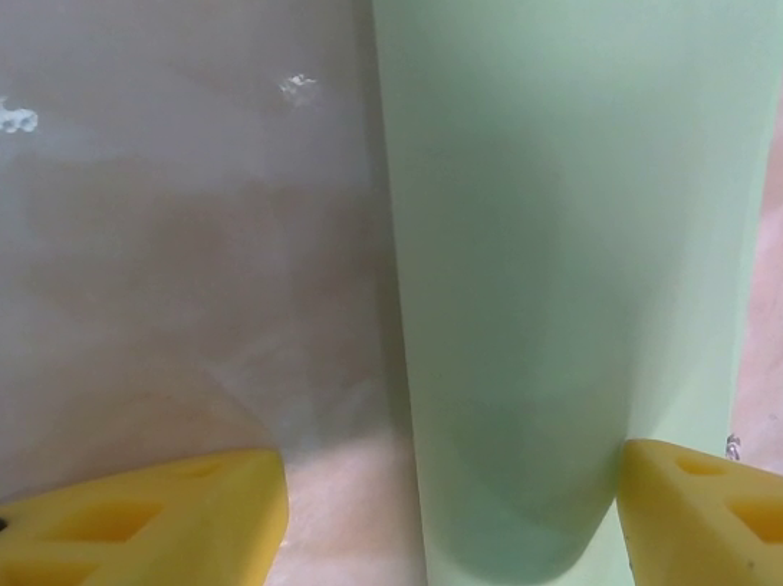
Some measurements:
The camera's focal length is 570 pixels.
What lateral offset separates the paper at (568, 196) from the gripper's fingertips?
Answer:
right: 2 cm
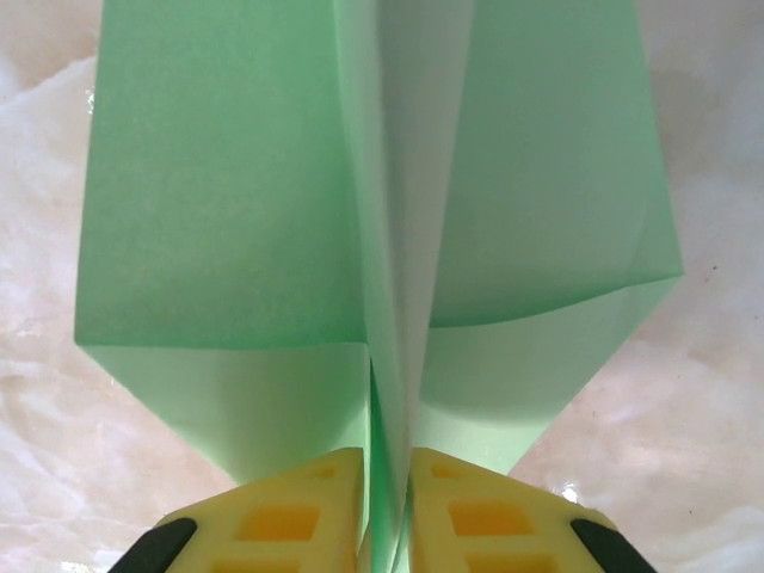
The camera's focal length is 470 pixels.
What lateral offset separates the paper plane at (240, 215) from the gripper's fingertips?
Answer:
left: 3 cm
